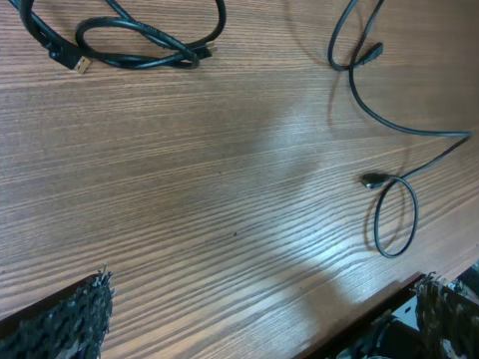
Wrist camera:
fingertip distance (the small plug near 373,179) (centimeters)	38.9
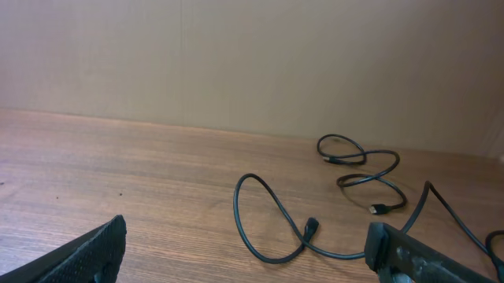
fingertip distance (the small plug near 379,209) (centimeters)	36.3
